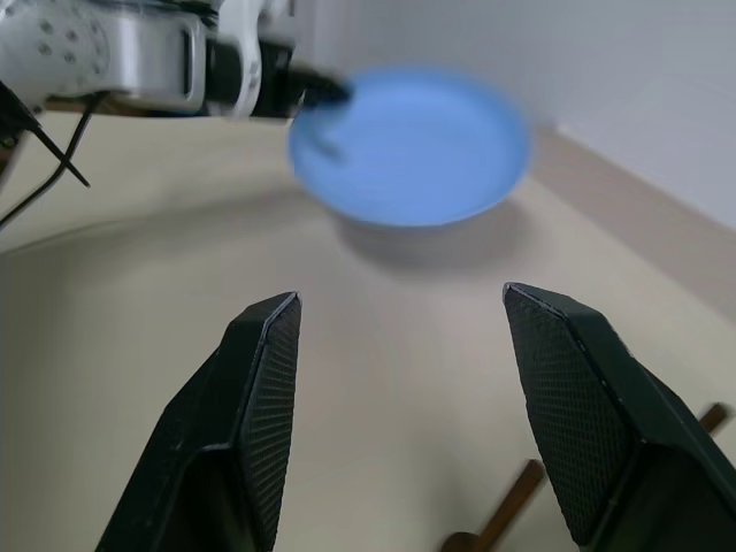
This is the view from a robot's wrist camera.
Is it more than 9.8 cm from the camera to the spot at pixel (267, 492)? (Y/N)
N
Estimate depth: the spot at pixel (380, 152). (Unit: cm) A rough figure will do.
38 cm
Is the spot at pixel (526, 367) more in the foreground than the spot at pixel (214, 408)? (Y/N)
N
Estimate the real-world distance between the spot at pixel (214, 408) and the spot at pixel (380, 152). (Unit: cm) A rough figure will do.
34 cm
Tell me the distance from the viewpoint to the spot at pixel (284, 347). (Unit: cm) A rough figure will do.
8 cm
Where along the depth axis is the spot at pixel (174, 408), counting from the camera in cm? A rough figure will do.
6 cm
